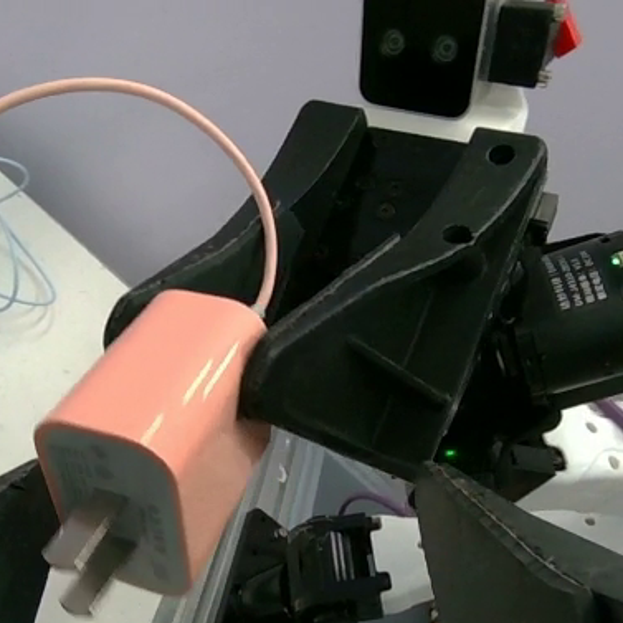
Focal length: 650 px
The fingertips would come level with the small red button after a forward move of 0.139 m.
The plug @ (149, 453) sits 0.049 m from the gripper's fingertips.
